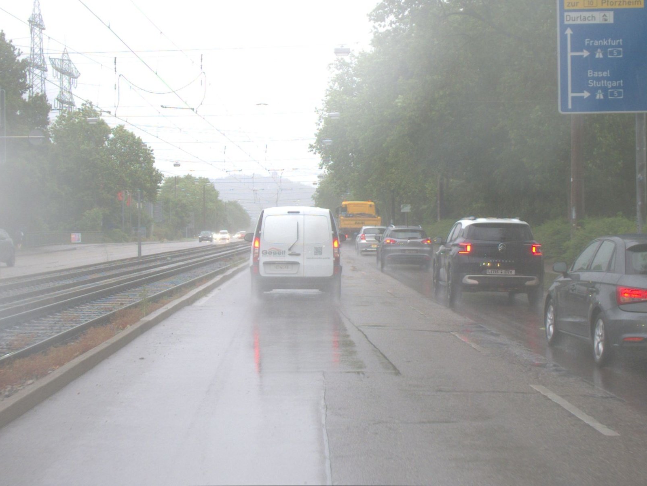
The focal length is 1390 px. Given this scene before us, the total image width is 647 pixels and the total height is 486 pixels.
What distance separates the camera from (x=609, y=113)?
39.1 meters

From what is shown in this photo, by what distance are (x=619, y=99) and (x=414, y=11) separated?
12103 millimetres

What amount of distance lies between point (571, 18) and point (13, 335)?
904 inches

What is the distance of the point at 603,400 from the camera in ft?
40.2

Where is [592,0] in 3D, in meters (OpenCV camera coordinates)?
(7.58, -6.78, 39.13)

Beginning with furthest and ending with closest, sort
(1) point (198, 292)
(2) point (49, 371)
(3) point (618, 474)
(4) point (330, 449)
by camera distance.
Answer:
(1) point (198, 292) → (2) point (49, 371) → (4) point (330, 449) → (3) point (618, 474)

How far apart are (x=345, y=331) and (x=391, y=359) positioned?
390 inches

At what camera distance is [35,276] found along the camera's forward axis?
43.1 meters

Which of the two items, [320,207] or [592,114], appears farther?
[592,114]

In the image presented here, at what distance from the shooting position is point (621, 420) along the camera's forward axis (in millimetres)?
10972

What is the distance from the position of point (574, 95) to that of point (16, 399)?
96.1ft

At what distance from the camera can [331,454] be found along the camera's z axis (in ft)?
30.1

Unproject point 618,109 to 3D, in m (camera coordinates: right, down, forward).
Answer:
(8.27, -3.73, 39.04)

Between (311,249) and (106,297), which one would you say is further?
(106,297)

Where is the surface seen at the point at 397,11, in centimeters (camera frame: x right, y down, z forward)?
(261, -816, 4920)

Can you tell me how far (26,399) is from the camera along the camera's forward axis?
12.0 meters

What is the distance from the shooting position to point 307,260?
25420 millimetres

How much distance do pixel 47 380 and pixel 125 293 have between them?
61.7 feet

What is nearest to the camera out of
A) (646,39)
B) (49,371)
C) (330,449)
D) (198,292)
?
(330,449)

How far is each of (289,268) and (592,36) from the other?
56.2ft

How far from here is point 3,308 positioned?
1073 inches

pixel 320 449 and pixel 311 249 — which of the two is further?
pixel 311 249

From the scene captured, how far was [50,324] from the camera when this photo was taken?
23.1 meters
